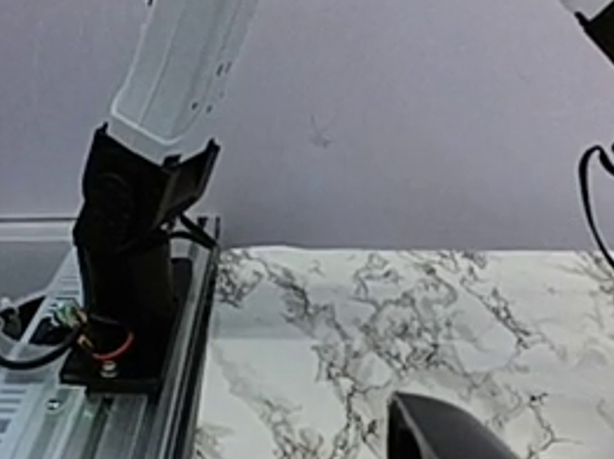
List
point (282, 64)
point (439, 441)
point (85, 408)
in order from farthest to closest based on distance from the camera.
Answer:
1. point (282, 64)
2. point (85, 408)
3. point (439, 441)

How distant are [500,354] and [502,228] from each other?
26.5cm

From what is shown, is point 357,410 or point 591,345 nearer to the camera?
point 357,410

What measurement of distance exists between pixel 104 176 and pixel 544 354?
1.075 feet

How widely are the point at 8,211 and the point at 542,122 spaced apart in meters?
0.538

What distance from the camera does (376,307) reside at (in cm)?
62.4

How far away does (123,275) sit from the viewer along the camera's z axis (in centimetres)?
54.5

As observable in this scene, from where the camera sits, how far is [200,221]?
78.4cm

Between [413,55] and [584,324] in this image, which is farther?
[413,55]

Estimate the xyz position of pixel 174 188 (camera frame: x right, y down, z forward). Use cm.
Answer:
(-8.5, -2.7, 51.8)

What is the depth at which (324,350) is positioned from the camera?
1.843ft

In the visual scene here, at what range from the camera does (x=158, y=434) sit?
0.461 meters

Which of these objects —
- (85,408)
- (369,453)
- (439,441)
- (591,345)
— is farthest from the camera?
(591,345)

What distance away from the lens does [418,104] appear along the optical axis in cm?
75.4

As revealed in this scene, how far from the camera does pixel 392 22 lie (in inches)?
28.58

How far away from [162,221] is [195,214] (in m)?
0.252

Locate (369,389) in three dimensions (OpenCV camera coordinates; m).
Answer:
(0.040, 0.103, 0.513)

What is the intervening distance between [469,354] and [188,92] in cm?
26.4

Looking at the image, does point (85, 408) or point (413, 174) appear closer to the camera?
point (85, 408)

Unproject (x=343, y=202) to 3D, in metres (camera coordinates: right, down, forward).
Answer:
(0.035, -0.026, 0.785)

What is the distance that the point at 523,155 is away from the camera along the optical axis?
2.542ft

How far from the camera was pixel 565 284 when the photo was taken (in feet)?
2.218

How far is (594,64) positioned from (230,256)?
1.294 ft
